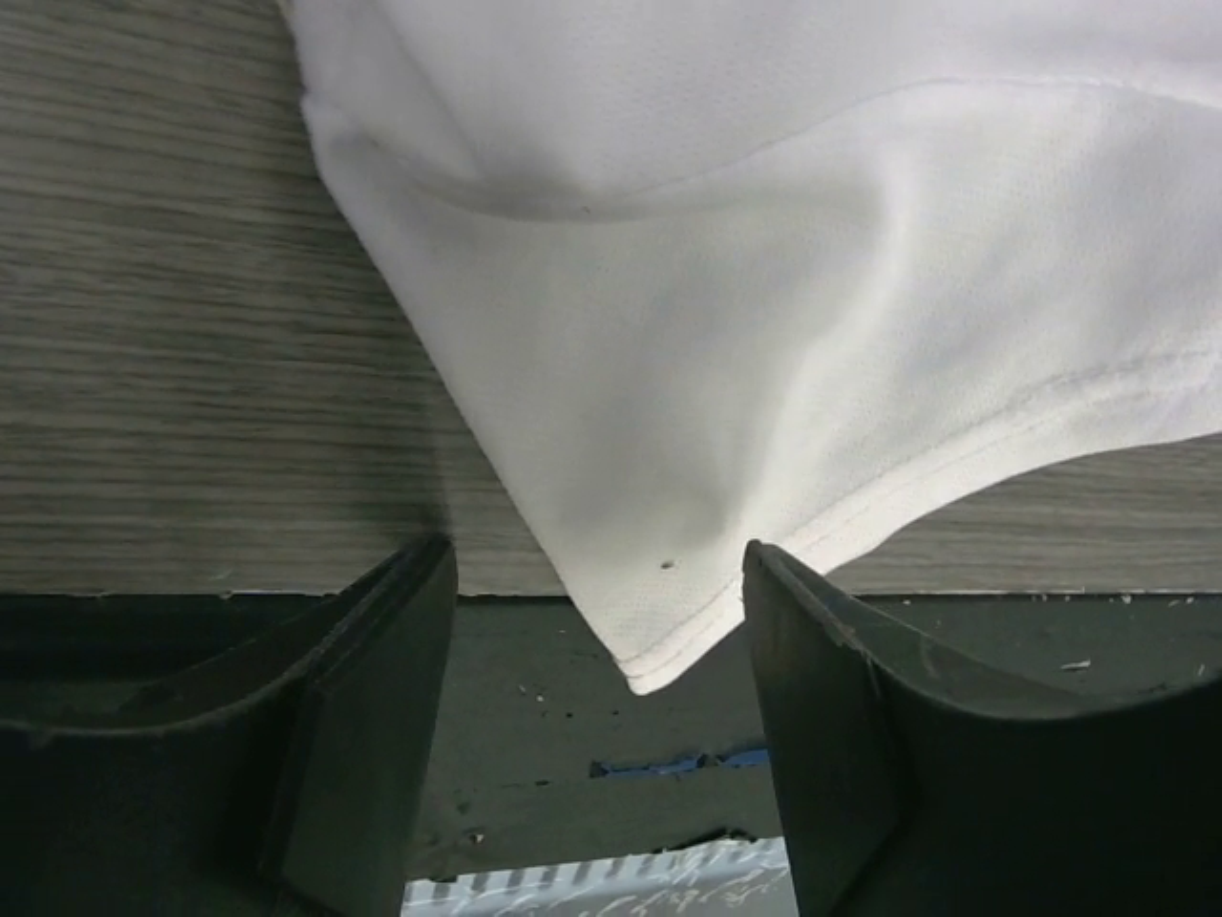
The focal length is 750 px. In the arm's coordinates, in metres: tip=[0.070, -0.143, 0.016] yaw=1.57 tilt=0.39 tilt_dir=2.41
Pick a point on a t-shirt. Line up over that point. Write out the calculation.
T-shirt: pixel (783, 272)
Where the gripper would land: (584, 525)
Offset right in the image ~ 0.037 m
Offset up in the image ~ 0.053 m
Image right, in the arm's axes = (cos(yaw), sin(yaw)) = (cos(1.57), sin(1.57)) = (0.001, 1.000)
Image up, in the arm's axes = (-sin(yaw), cos(yaw)) = (-1.000, 0.001)
Move = offset right * image right + offset up * image up = 0.037 * (0.001, 1.000) + 0.053 * (-1.000, 0.001) = (-0.053, 0.037) m
Goal = tip + move = (0.070, -0.143) + (-0.053, 0.037) = (0.017, -0.106) m
Distance to move = sqrt((-0.053)**2 + 0.037**2) = 0.065 m
Lined up before the move (within 0.02 m)? 0.065 >= 0.02, so no
